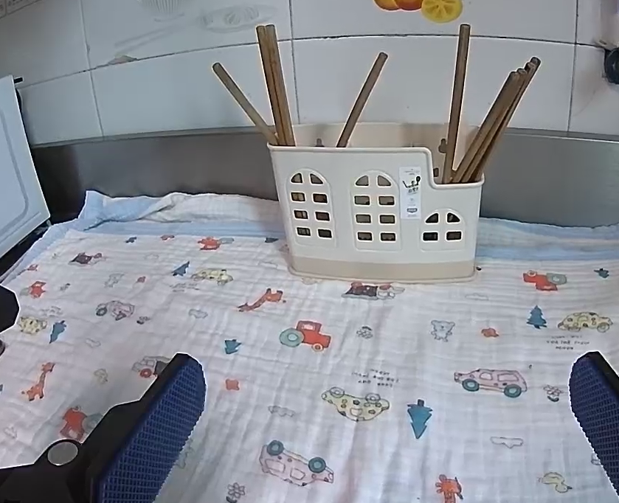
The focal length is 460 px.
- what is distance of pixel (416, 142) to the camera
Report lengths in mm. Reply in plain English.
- Maybe 420 mm.
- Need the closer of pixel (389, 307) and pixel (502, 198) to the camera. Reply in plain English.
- That's pixel (389, 307).
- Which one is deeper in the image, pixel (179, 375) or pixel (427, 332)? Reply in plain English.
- Pixel (427, 332) is deeper.
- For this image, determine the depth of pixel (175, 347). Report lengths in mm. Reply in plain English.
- 398 mm or so.
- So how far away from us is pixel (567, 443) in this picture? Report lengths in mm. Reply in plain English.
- About 255 mm.
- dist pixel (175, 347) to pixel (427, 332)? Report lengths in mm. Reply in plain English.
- ~226 mm
